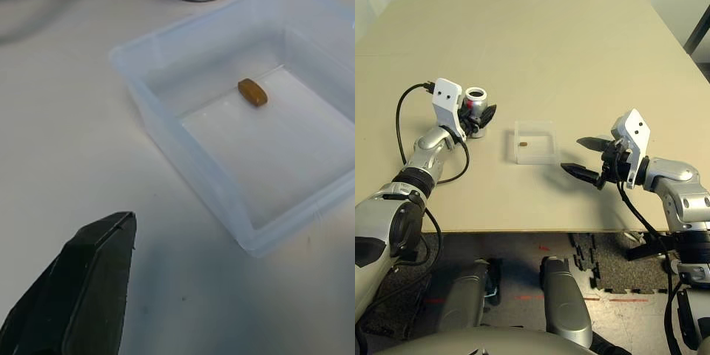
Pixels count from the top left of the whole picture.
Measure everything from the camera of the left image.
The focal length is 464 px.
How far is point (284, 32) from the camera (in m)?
0.25
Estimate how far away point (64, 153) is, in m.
0.23
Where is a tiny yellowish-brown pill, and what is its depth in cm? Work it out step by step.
Location: (251, 92)
Endpoints: (241, 81), (265, 105)
Size in the image = sqrt((265 - 241)^2 + (105 - 81)^2) = 34 px
Actual size ≈ 1.7 cm
Depth = focal length * actual size / size in the image = 464 * 1.7 / 34 = 23.2 cm
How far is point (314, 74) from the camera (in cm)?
23.9
